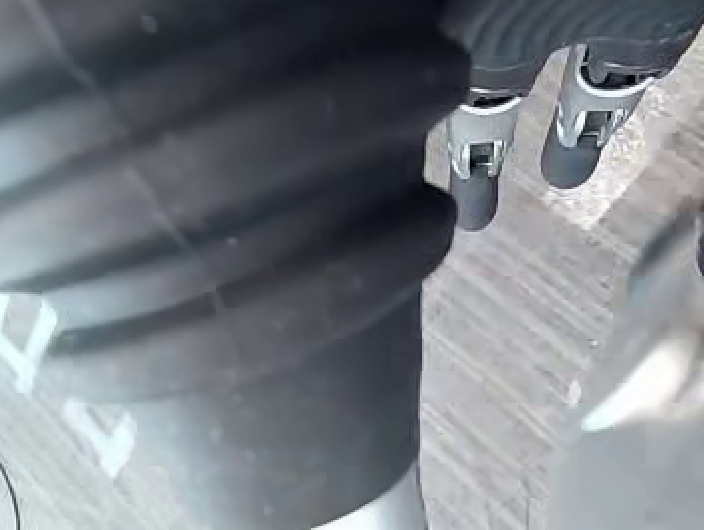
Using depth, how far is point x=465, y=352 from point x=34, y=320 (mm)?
695

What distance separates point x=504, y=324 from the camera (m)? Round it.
0.63

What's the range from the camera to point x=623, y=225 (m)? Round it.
0.58

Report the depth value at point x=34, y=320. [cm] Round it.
94

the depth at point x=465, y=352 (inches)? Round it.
26

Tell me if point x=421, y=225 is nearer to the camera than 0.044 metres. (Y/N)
N

